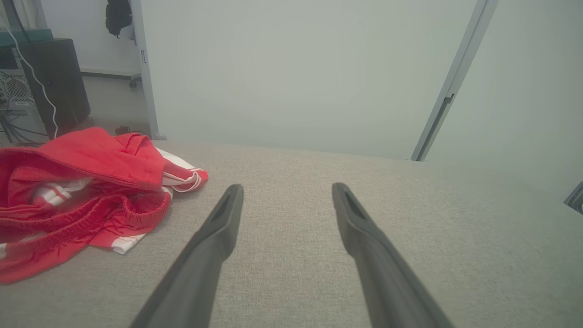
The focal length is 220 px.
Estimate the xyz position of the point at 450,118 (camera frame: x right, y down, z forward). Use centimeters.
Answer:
(60.2, -21.6, 83.2)

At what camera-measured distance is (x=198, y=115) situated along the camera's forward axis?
0.770m

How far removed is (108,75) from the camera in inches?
97.07

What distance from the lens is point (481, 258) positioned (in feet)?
0.937

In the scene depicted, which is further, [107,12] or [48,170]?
[107,12]

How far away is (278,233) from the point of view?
0.918ft

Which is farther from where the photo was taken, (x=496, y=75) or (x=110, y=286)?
(x=496, y=75)

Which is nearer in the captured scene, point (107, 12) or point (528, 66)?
point (528, 66)

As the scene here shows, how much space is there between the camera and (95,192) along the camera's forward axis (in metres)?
0.247

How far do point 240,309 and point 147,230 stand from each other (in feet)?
0.451

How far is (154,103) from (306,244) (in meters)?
0.751

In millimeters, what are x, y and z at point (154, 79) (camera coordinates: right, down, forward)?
(-437, -306, 702)

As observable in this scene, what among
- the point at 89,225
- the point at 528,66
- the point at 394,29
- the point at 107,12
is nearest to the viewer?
the point at 89,225

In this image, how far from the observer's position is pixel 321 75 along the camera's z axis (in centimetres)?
72.6

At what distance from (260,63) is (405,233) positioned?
632mm

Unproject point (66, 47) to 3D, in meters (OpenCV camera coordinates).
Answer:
(-1.266, -0.722, 1.173)

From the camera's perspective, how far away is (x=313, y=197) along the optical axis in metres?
0.350

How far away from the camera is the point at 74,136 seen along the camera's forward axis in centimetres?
26.0

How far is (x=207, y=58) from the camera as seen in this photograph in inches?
26.68

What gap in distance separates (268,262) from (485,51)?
3.161ft

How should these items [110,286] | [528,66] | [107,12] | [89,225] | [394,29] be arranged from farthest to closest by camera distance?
[107,12] → [528,66] → [394,29] → [89,225] → [110,286]

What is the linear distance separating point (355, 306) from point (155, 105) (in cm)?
83.0

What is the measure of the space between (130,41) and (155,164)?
9.532ft
